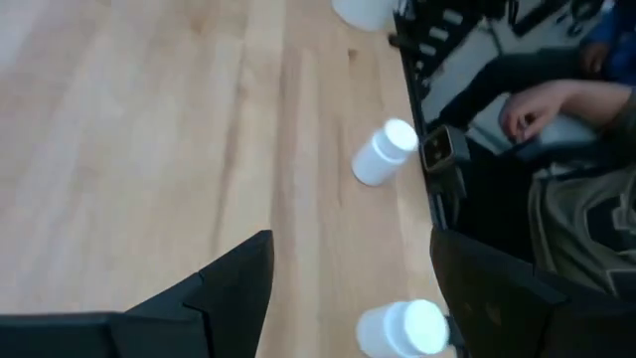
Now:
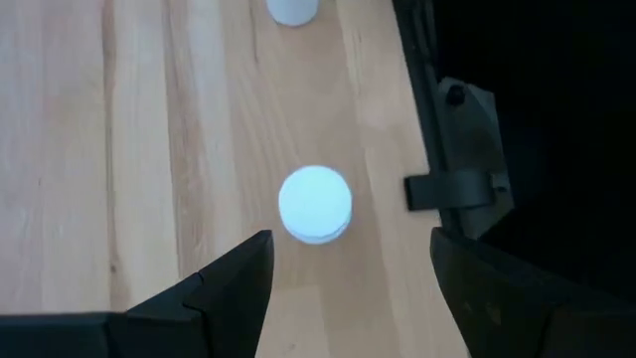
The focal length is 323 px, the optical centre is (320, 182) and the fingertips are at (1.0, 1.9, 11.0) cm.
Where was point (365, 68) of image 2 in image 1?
[411, 228]
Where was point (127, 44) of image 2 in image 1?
[244, 159]
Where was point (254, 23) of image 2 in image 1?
[341, 173]
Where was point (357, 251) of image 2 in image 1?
out of view
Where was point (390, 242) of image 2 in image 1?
out of view
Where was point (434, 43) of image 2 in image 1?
[455, 223]
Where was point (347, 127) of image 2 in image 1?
[397, 268]
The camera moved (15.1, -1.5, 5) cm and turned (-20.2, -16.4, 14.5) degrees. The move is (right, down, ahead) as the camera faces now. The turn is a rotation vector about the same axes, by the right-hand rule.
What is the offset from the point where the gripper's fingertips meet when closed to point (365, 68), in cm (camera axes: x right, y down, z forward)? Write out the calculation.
Same point in image 1: (411, 228)
Lens distortion: small
With the camera's turn undone = (411, 228) rotated by (20.2, 16.4, -14.5) degrees = (522, 69)
Shift in x = 522 − 365 = 157 px
Pixels from centre = 522 − 320 = 202 px
Depth = (focal length × move right − pixels from centre × move ahead) ÷ shift = (323 × 15.1 − 202 × 5) ÷ 157 = (4877.3 − 1010) ÷ 157 = 3867.3 ÷ 157 = 24.6 cm
Right of the camera = (x − centre x) × depth ÷ focal length = (365 − 320) × 24.6 ÷ 323 = 3.4 cm
Down from the camera = (y − centre y) × depth ÷ focal length = (68 − 182) × 24.6 ÷ 323 = -8.7 cm
From the fingertips = (right, down, depth) − fingertips = (3.4, -8.7, 24.6) − (1.0, 1.9, 11.0) = (2.4, -10.6, 13.6) cm
Between the fingers? no
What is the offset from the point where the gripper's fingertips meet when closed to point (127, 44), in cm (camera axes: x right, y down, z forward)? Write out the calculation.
Same point in image 1: (244, 159)
Lens distortion: small
With the camera's turn undone = (244, 159) rotated by (20.2, 16.4, -14.5) degrees = (317, 49)
Shift in x = 317 − 127 = 190 px
Pixels from centre = 317 − 320 = -3 px
Depth = (focal length × move right − pixels from centre × move ahead) ÷ shift = (323 × 15.1 − (-3) × 5) ÷ 190 = (4877.3 − (-15)) ÷ 190 = 4892.3 ÷ 190 = 25.7 cm
Right of the camera ≈ -15.5 cm
Down from the camera ≈ -11.2 cm
From the fingertips = (right, down, depth) − fingertips = (-15.5, -11.2, 25.7) − (1.0, 1.9, 11.0) = (-16.5, -13.1, 14.7) cm
Between the fingers? no
